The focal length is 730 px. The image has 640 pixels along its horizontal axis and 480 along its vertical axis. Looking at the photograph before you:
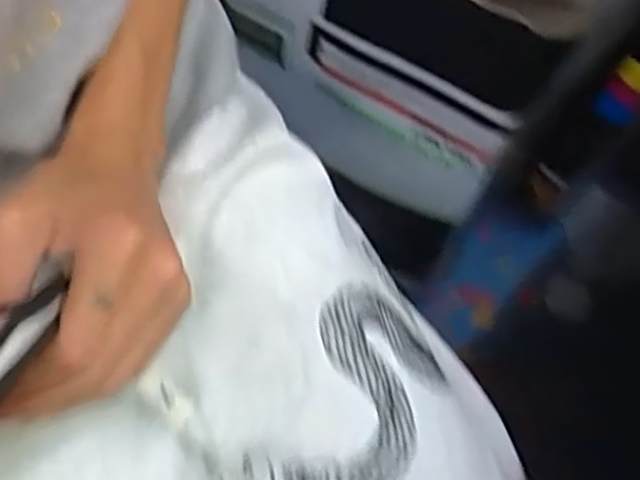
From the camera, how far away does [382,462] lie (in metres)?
0.38

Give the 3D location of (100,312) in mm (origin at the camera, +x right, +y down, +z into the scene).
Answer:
(-79, 26, 261)

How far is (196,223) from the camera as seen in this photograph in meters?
0.37

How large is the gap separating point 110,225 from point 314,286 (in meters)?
0.14

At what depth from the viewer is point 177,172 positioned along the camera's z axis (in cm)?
37.6

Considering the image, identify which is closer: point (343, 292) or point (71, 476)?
point (71, 476)

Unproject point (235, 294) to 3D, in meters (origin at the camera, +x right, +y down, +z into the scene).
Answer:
(-0.046, 0.028, 0.392)

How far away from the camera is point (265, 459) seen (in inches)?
15.95

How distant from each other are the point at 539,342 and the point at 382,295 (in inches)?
22.03

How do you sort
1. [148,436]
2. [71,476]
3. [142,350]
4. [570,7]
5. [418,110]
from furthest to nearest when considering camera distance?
1. [570,7]
2. [418,110]
3. [148,436]
4. [71,476]
5. [142,350]

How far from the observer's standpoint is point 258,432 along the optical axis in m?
0.40

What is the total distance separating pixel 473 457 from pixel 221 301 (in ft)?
0.49

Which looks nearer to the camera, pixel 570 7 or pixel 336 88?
pixel 336 88

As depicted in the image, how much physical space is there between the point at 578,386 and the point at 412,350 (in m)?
0.52

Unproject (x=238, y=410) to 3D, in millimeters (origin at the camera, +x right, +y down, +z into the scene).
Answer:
(-44, 89, 395)

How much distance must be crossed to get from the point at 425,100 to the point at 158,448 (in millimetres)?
335

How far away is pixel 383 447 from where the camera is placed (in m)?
0.38

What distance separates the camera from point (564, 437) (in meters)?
0.89

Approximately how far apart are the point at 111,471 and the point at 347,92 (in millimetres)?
383

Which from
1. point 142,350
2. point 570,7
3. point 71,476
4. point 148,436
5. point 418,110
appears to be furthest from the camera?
point 570,7

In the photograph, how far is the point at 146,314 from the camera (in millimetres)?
286

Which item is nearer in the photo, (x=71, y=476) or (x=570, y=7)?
(x=71, y=476)

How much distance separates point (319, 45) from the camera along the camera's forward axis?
1.988ft
